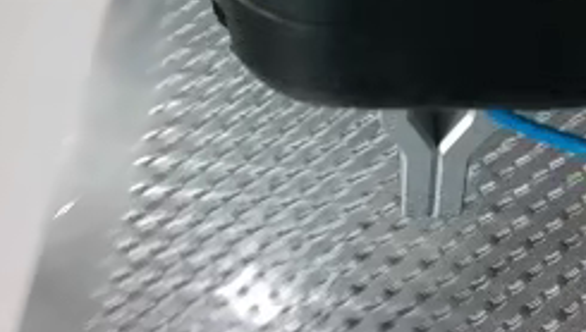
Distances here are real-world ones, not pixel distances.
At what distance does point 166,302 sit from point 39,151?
0.492ft

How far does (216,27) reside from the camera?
522 millimetres

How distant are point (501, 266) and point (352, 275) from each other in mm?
87

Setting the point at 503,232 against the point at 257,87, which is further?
the point at 257,87

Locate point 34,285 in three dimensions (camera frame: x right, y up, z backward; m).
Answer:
(-0.162, -0.076, -0.486)

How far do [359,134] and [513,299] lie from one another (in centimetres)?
14.0

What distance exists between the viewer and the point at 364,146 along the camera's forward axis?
460 millimetres

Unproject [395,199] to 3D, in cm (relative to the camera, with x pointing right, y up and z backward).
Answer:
(6.3, -2.1, -44.3)

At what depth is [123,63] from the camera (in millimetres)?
529

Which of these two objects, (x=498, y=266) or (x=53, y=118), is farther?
(x=53, y=118)

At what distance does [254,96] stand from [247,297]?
135 mm

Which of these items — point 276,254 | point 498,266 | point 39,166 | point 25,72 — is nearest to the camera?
point 498,266

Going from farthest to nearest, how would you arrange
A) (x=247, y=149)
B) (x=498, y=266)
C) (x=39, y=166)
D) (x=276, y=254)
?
(x=39, y=166), (x=247, y=149), (x=276, y=254), (x=498, y=266)

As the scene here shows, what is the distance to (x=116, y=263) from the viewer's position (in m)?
0.477

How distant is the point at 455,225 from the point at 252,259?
0.126 meters

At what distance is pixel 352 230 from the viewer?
1.454 ft

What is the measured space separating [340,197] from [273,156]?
54mm

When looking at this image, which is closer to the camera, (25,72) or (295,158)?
(295,158)

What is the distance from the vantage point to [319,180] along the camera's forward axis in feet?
1.512

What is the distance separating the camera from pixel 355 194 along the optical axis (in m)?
0.451

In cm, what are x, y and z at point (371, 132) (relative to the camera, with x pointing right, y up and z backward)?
(5.0, 2.1, -46.3)

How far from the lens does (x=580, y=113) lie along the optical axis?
43.5 cm

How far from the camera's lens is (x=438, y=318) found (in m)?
0.413
